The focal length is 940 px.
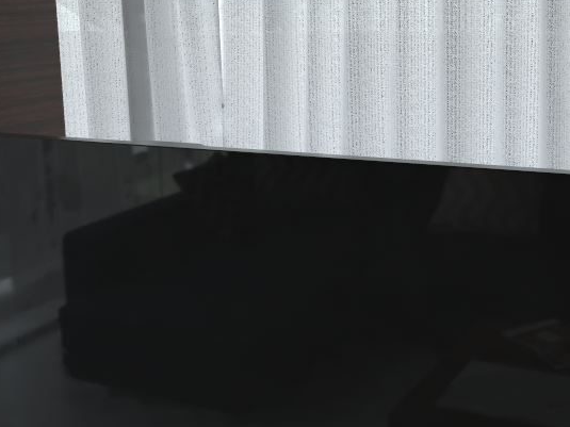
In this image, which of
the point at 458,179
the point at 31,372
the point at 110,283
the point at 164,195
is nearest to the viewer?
the point at 458,179

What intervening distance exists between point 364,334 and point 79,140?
0.39 meters

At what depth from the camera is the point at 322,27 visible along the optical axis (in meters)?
2.38

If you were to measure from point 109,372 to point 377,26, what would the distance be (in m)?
1.43

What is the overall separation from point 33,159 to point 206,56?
1517 mm

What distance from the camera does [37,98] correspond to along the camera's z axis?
1.84m

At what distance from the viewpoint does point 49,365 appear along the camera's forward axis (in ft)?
3.82

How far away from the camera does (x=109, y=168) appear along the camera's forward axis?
1.05m

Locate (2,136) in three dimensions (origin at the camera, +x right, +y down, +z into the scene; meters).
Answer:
(-0.33, -0.09, 1.12)

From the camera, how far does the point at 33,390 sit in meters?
1.19

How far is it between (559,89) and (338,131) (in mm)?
609

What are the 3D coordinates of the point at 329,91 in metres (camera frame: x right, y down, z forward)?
(0.12, -0.32, 2.44)

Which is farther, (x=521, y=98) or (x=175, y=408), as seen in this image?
(x=521, y=98)

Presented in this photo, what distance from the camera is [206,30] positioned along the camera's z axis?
2551 millimetres

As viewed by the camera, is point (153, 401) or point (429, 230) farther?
point (153, 401)

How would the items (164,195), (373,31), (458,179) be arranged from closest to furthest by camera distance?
1. (458,179)
2. (164,195)
3. (373,31)

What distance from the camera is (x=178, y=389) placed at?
1.07 m

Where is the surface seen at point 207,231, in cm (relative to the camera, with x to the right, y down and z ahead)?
(-8, 2, 100)

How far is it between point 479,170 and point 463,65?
141 centimetres

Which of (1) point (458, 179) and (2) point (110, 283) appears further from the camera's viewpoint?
(2) point (110, 283)

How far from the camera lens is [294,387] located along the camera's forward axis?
0.99m

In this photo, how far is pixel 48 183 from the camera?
3.60 ft

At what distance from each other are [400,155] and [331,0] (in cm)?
44
